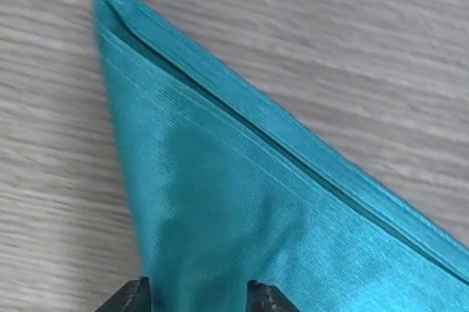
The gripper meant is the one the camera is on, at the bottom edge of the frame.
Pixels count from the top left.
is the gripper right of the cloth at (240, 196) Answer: No.
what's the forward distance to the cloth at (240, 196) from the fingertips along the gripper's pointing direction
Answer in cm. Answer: Roughly 2.7 centimetres.
